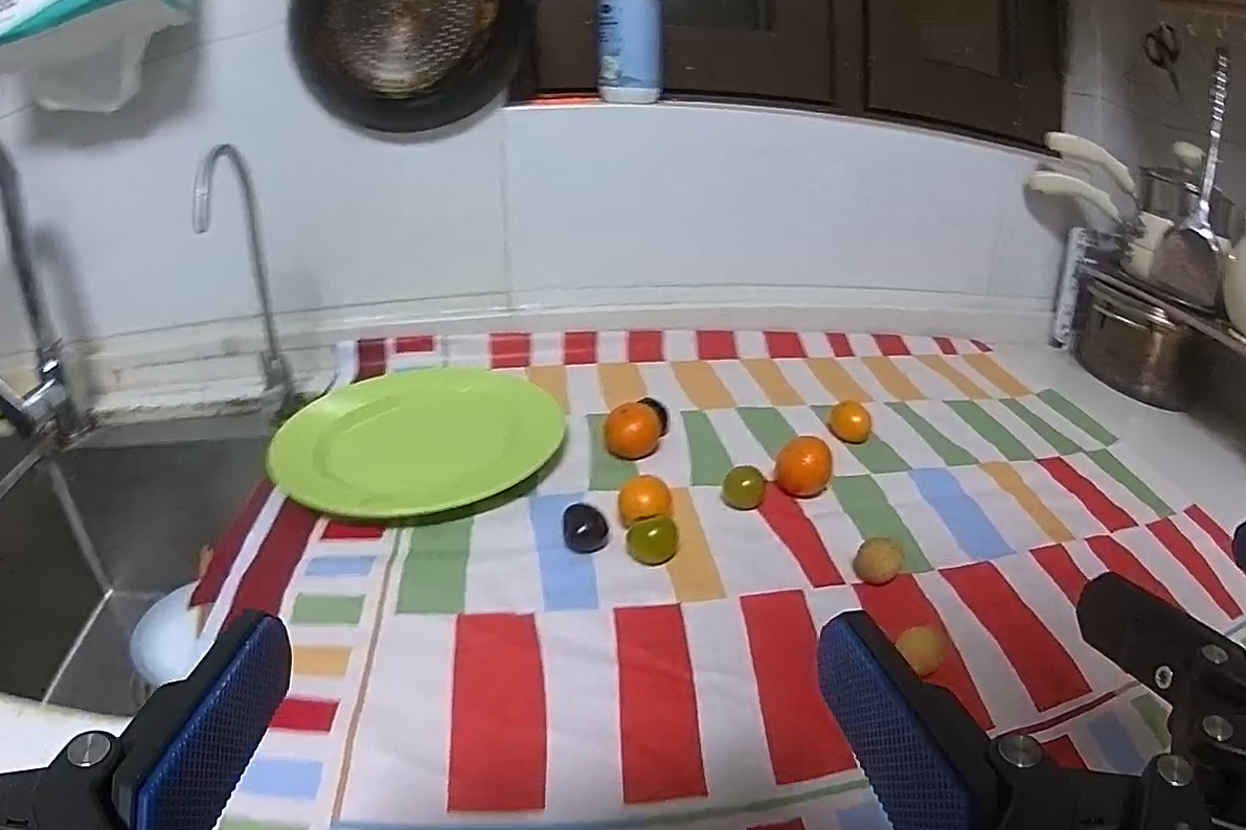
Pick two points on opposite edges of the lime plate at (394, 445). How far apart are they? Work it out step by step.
Physical span ~ 20.8 cm
Opposite edges: (266, 470), (564, 416)
Span in the image = sqrt((564 - 266)**2 + (470 - 416)**2) = 303 px
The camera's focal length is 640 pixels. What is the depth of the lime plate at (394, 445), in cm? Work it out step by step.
Depth = focal length * physical span / span in the image = 640 * 20.8 / 303 = 43.9 cm
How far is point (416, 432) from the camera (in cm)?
46.4
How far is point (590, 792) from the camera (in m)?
0.231
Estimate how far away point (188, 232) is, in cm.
55.6
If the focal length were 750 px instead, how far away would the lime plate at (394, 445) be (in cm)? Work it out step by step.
Depth = focal length * physical span / span in the image = 750 * 20.8 / 303 = 51.5 cm
